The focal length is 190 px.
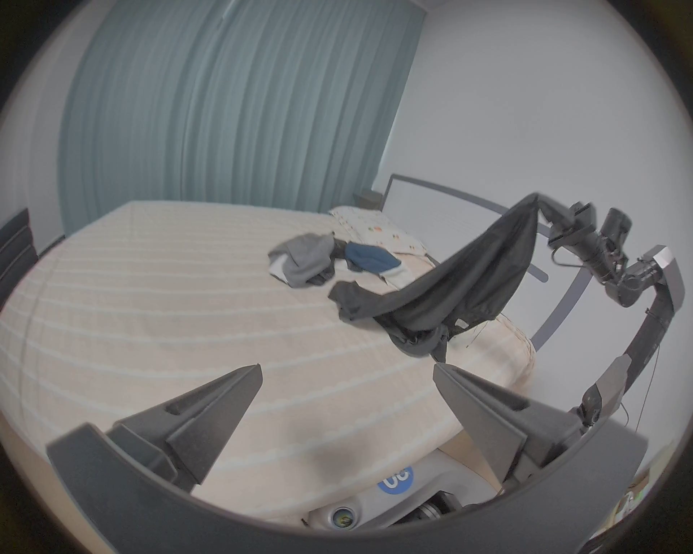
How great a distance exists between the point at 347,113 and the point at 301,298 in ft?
5.41

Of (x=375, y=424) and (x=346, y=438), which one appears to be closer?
(x=346, y=438)

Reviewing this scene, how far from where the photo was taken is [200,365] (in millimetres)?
260

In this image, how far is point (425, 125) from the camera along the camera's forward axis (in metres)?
1.10

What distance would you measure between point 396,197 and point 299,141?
35.88 inches

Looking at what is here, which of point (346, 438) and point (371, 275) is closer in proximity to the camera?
point (346, 438)

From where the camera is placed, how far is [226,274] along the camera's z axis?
1.617 feet

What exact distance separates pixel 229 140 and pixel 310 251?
1.35 meters

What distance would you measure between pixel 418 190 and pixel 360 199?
0.68m

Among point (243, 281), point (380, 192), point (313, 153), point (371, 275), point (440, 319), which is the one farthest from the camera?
point (380, 192)

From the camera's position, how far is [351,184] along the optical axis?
5.647 feet

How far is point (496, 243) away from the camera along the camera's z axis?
0.26 meters

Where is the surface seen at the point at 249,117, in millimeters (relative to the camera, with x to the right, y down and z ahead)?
(-718, -1205, 1040)

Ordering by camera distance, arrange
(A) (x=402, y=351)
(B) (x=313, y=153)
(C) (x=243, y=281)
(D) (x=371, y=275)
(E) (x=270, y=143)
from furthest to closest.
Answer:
(B) (x=313, y=153) → (E) (x=270, y=143) → (D) (x=371, y=275) → (C) (x=243, y=281) → (A) (x=402, y=351)

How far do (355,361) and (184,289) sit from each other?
45.7 cm

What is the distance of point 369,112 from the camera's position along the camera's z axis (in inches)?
52.39

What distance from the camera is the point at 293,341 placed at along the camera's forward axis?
37.7cm

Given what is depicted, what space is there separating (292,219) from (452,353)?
1.07 meters

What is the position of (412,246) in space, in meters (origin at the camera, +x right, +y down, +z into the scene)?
(0.391, -0.176, 1.054)

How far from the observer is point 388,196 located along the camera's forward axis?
1463 millimetres

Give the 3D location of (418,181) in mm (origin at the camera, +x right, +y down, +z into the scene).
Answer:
(515, -664, 1172)

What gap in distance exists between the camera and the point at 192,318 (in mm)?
332
